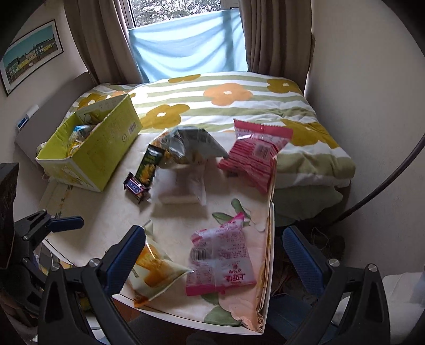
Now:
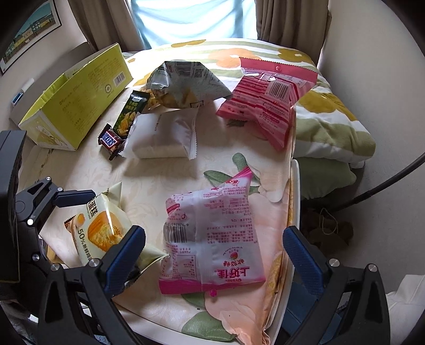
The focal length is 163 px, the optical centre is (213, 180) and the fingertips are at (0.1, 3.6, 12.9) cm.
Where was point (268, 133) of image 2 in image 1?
[255, 181]
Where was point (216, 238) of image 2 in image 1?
[224, 256]
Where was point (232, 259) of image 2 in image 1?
[234, 269]
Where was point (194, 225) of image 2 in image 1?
[210, 248]
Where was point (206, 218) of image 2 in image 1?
[217, 244]
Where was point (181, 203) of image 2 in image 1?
[203, 236]
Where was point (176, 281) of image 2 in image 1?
[198, 286]
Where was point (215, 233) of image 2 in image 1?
[223, 253]
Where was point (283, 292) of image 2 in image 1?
[267, 286]
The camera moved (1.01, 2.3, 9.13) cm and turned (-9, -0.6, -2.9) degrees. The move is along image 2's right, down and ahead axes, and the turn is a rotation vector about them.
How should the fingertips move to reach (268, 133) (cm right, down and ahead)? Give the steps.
Same point in image 1: (255, 181)
Lens distortion: too large to triangulate
Depth ≈ 19.9 cm
Right of the camera ≈ 7.3 cm
Down from the camera ≈ -6.2 cm
From the fingertips = (right, down, depth) - fingertips = (7.3, -6.2, 19.9) - (0.1, 3.6, 12.9) = (7.2, -9.8, 7.0) cm
Between the fingers? no
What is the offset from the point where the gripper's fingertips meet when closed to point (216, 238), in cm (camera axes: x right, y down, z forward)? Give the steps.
Same point in image 1: (224, 256)
Lens distortion: too large to triangulate
Depth ≈ 13.2 cm
Right of the camera ≈ 0.3 cm
Down from the camera ≈ 4.9 cm
From the fingertips = (right, down, depth) - fingertips = (0.3, 4.9, 13.2) - (0.1, 3.6, 12.9) = (0.2, 1.3, 0.3) cm
Between the fingers? maybe
